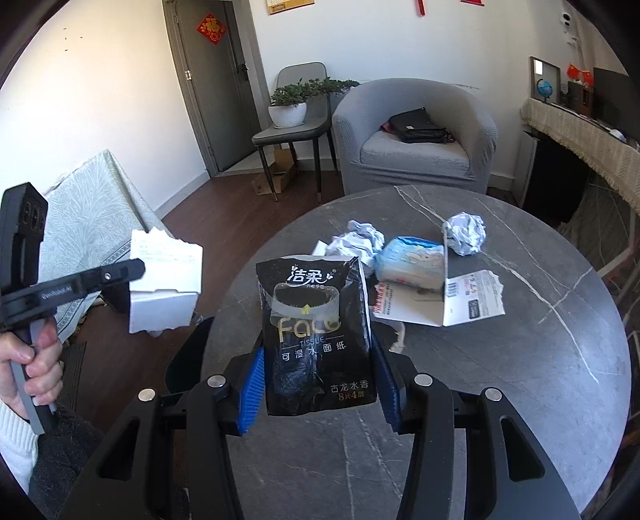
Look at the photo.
The camera depth at the black tissue pack near x=315, y=336 is 4.1 in.
Between the blue-white packet near x=412, y=262 and point x=379, y=443, the object deeper in the scene is the blue-white packet near x=412, y=262.
From where the picture was taken, the white card near x=165, y=280 is about 7.7 in away.
